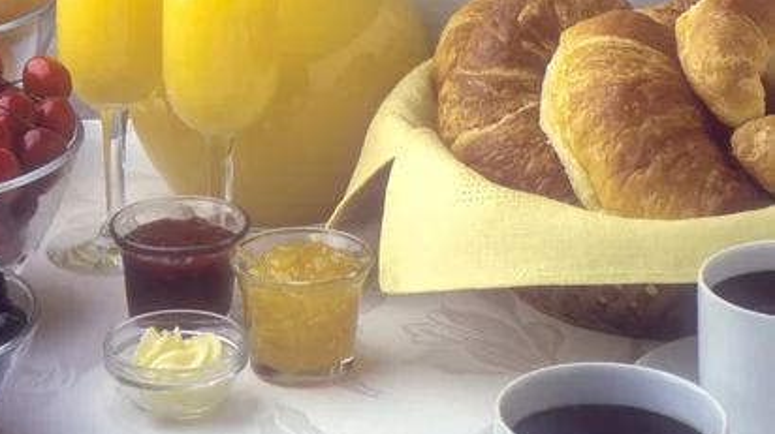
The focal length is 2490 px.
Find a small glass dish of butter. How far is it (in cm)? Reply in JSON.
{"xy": [175, 361], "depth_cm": 107.8}
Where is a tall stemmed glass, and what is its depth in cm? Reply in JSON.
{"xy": [110, 14], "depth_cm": 123.1}
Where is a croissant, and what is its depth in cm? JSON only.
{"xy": [508, 77], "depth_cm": 118.5}
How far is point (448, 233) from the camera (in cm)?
112.0
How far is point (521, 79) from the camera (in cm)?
118.7
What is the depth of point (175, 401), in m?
1.062
